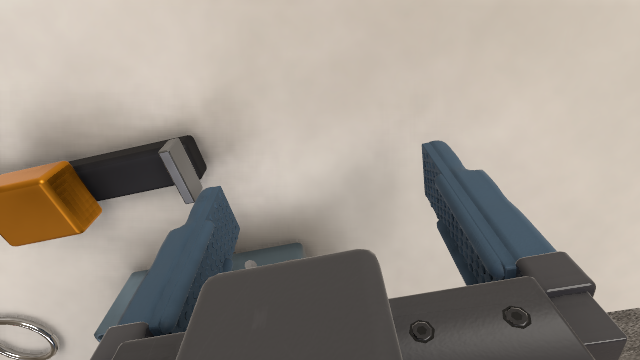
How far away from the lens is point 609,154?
0.197 m

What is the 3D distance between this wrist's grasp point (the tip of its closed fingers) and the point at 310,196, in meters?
0.051

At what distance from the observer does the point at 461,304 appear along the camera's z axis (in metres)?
0.066

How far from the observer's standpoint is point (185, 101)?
0.571ft

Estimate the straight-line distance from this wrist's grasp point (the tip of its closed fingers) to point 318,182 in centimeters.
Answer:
4.4

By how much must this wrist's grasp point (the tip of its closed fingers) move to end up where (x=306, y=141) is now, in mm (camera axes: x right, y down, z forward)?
(-10, -27, 30)

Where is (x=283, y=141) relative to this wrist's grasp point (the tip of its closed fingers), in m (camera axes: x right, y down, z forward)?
(-0.023, -0.027, 0.029)

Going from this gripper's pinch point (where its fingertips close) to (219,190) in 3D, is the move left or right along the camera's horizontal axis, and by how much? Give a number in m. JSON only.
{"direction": "left", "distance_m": 0.049}

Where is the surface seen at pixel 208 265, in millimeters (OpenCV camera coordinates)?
(-44, 34, 128)

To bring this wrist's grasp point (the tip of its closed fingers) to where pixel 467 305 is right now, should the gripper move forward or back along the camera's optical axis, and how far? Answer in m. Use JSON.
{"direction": "back", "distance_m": 0.093}

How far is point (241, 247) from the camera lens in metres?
0.229

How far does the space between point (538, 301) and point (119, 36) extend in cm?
19.2

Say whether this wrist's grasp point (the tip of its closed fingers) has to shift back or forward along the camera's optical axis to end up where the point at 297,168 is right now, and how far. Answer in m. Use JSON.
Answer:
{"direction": "forward", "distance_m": 0.039}

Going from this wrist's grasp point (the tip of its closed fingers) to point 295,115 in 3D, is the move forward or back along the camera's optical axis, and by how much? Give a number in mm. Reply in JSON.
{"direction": "forward", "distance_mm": 21}

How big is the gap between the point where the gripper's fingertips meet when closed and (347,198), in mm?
54

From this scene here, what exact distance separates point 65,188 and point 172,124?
6.2cm

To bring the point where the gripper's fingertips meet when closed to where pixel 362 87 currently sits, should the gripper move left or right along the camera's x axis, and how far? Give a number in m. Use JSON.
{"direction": "right", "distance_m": 0.020}

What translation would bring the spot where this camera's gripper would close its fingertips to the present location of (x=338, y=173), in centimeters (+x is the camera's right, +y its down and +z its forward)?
(0.9, -0.8, 4.1)

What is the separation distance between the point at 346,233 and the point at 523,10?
158 mm

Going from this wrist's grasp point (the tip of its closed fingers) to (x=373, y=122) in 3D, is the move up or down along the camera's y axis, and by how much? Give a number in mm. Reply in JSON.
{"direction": "up", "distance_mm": 37}
